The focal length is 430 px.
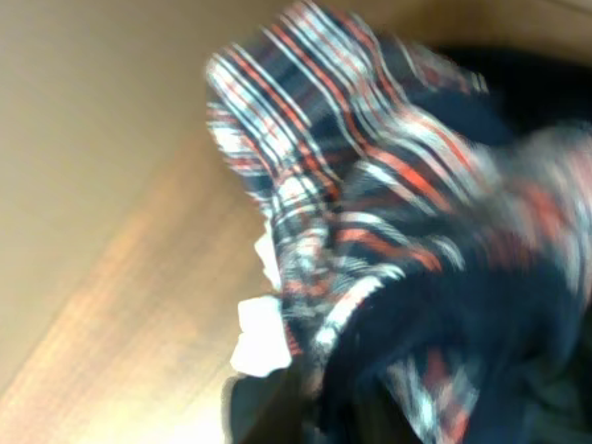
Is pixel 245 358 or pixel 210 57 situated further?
pixel 210 57

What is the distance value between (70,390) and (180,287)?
0.205 m

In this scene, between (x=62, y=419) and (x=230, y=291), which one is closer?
(x=230, y=291)

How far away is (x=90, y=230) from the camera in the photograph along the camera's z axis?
537 millimetres

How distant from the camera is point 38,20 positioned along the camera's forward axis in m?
0.376

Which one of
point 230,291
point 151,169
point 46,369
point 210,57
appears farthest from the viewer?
point 46,369

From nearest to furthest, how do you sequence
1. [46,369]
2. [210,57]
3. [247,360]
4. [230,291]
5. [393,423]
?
1. [393,423]
2. [247,360]
3. [230,291]
4. [210,57]
5. [46,369]

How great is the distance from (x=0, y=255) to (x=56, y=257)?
0.182ft

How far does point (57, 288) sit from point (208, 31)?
360 mm

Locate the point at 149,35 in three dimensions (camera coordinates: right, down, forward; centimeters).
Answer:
(-14.4, -18.7, 44.0)

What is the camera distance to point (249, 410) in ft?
1.254

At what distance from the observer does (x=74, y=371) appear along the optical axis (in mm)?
554

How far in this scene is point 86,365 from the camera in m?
0.546

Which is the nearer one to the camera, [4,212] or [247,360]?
[247,360]

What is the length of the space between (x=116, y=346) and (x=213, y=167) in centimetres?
24.0

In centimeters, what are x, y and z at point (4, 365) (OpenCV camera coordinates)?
(-36.5, 18.1, 57.7)

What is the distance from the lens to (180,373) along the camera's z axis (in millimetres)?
467

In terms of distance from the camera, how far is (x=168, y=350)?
0.482m

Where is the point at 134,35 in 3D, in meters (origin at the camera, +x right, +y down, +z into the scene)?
(-0.156, -0.182, 0.432)

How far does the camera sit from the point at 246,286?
0.447m

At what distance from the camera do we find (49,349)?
0.589m

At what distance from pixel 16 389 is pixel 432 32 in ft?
2.215

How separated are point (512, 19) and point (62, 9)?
389 mm
